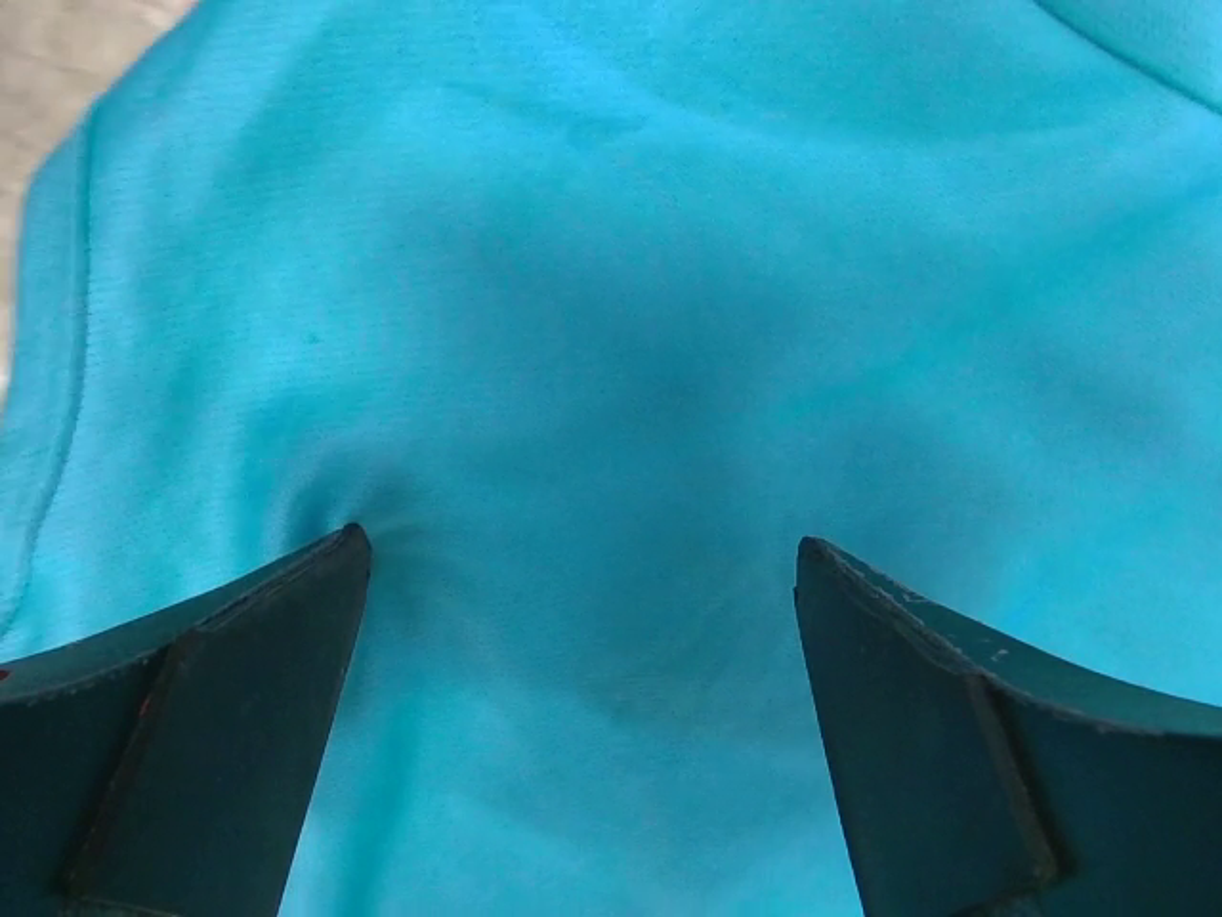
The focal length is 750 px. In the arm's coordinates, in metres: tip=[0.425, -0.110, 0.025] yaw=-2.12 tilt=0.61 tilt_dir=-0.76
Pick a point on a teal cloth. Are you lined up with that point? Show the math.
Teal cloth: pixel (604, 300)
Spot straight below the gripper: (573, 531)
Offset right in the picture ≈ 0.007 m
Offset up in the picture ≈ 0.049 m
Picture right, in the arm's axes = (cos(yaw), sin(yaw)) = (cos(-2.12), sin(-2.12)) = (-0.522, -0.853)
Picture up, in the arm's axes = (-sin(yaw), cos(yaw)) = (0.853, -0.522)
Move = offset right * picture right + offset up * picture up = 0.007 * (-0.522, -0.853) + 0.049 * (0.853, -0.522) = (0.038, -0.032) m
Goal = tip + move = (0.425, -0.110) + (0.038, -0.032) = (0.463, -0.142) m
Distance to move = sqrt(0.038^2 + (-0.032)^2) = 0.050 m
Lined up (within 0.02 m)? 0.050 >= 0.02, so no
